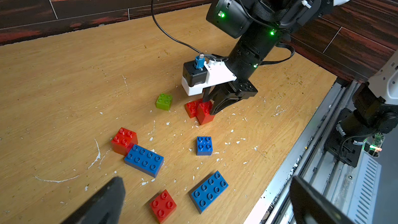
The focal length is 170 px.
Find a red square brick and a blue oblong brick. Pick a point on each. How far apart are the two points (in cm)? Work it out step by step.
Red square brick: at (124, 140), depth ≈ 30.9 cm
Blue oblong brick: at (208, 190), depth ≈ 29.7 cm
Gap across the image ≈ 17.2 cm
Depth gap = 30.9 - 29.7 = 1.2 cm
Distance = √(gap across the image² + depth gap²) = √(17.2² + 1.2²) = 17.2 cm
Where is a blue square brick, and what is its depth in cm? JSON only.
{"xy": [204, 146], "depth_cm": 34.9}
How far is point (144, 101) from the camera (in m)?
0.42
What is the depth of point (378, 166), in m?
0.41
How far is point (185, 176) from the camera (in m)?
0.32
